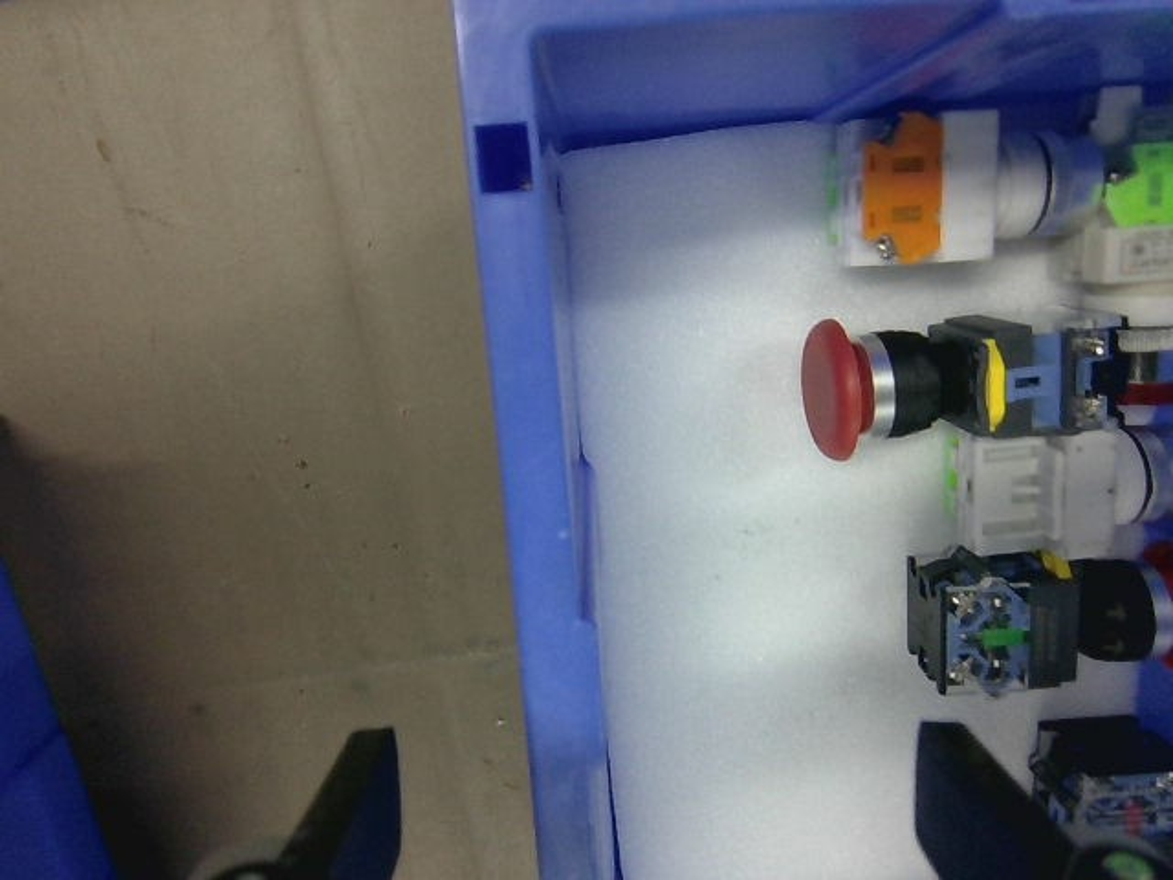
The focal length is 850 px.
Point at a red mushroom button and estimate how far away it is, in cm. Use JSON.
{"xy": [834, 384], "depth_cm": 22.5}
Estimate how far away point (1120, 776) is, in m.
0.249
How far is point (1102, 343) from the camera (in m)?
0.221
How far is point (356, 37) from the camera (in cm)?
25.6
